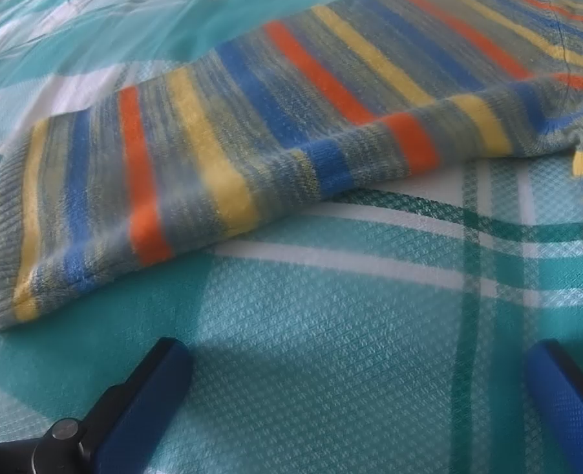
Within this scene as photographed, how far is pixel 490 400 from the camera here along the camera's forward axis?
82 millimetres

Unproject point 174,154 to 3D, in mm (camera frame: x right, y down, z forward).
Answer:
(-44, -30, 141)

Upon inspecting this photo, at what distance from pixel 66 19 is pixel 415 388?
40.9cm

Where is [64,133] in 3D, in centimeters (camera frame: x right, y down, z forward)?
(-11.0, -4.7, 16.4)

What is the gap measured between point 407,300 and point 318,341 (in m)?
0.024

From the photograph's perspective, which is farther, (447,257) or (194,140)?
(194,140)

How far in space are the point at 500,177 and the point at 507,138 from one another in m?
0.018

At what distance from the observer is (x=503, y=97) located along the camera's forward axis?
125 mm

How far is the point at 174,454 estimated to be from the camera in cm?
8.9

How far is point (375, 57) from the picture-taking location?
0.157 metres

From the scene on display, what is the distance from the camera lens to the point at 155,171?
0.137 meters

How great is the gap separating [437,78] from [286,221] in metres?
0.088

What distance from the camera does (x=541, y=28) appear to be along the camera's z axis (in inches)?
6.14

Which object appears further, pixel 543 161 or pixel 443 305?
pixel 543 161

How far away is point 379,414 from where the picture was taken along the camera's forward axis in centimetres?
8.4

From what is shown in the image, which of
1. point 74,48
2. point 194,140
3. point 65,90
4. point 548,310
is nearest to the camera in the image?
point 548,310

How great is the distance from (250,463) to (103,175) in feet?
0.373

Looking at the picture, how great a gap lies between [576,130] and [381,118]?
73 mm

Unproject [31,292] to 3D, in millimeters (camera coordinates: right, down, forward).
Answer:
(-91, 19, 116)

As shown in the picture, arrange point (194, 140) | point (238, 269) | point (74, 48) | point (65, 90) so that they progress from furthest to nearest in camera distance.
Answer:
point (74, 48) → point (65, 90) → point (194, 140) → point (238, 269)

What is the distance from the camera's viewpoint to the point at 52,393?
0.326 feet

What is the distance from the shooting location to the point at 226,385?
0.313ft

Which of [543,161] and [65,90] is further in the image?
[65,90]
